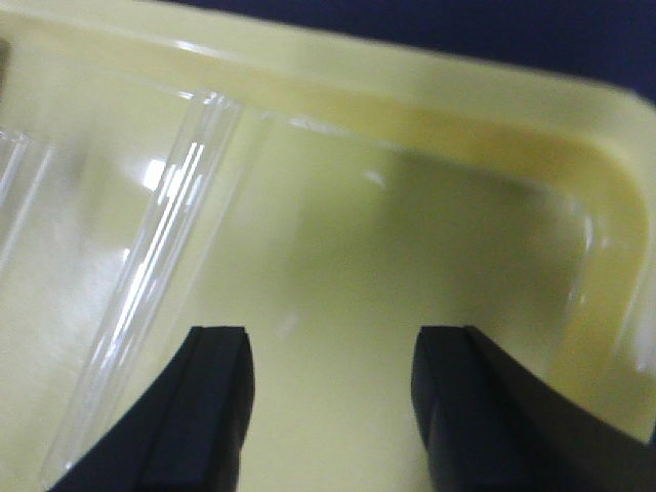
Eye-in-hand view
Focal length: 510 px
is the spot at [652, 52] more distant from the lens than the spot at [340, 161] no
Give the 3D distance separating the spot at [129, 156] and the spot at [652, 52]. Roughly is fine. The distance is about 209 millimeters.
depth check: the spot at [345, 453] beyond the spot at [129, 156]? no
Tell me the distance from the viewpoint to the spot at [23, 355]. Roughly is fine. Its depth is about 259 millimeters.
